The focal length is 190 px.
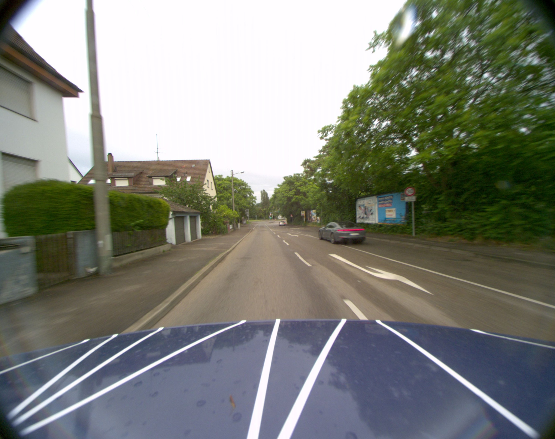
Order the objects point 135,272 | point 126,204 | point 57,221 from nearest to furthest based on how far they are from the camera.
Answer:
point 57,221 → point 135,272 → point 126,204

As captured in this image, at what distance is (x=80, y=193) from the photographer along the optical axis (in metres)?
5.17

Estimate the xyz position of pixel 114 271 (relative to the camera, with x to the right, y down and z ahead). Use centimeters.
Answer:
(-517, 157, 614)

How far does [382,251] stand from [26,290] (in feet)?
38.4

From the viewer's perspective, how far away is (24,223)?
4799 millimetres

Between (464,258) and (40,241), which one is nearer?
(40,241)

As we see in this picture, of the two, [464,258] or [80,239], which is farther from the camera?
[464,258]

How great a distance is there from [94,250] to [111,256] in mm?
746

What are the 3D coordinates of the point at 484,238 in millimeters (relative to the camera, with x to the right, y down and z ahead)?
(9111, 736, 8615)

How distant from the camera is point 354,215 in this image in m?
22.5

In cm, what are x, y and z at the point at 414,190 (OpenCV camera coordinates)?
(854, -194, 1224)

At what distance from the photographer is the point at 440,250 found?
8838 millimetres

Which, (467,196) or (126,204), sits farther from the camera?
(467,196)

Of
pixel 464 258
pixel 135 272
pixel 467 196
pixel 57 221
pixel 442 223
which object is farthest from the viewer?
pixel 442 223

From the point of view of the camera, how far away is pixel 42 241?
4881 mm

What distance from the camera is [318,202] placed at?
30550 millimetres

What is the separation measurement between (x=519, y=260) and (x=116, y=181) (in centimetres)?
3767

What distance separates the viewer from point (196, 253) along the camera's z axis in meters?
9.66

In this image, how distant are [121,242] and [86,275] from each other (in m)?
1.74

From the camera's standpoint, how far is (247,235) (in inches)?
885

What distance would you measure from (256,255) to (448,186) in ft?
35.0

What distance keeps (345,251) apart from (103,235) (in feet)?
31.9

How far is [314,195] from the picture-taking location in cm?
2834
